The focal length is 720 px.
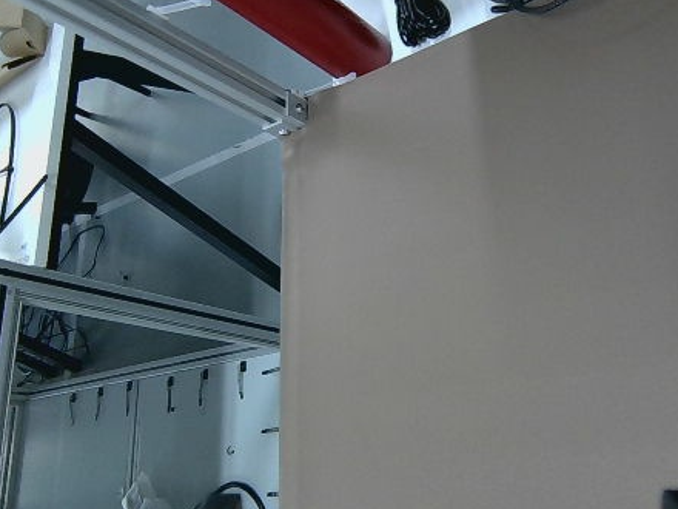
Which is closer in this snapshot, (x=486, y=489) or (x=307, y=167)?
(x=486, y=489)

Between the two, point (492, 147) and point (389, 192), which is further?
point (389, 192)

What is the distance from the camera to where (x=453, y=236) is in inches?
23.01

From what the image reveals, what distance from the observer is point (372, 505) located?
0.581m

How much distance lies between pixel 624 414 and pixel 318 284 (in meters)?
0.312

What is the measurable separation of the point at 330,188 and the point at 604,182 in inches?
10.88

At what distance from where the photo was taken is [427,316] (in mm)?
584

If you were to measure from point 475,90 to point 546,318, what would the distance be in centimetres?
21.1

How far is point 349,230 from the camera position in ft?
2.194

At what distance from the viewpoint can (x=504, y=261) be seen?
1.793 feet

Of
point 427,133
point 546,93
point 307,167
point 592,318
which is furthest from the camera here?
point 307,167

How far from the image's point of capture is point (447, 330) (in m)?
0.568

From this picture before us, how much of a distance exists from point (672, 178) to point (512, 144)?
0.133 meters

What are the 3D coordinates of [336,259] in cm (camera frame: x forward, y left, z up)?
(67.0, 0.2, -0.5)

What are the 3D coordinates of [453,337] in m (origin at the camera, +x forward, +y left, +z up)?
(0.562, -0.091, -0.065)

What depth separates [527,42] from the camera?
22.65 inches

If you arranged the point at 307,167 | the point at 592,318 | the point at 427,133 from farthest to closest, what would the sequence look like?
the point at 307,167
the point at 427,133
the point at 592,318

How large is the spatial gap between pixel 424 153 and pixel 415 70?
86 mm

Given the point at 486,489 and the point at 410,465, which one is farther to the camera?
the point at 410,465

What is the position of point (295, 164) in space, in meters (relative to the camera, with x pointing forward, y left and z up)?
(0.736, 0.044, 0.092)

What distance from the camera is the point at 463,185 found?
59.0 cm

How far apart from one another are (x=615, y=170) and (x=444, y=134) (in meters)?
0.163

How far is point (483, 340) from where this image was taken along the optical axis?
21.38 inches
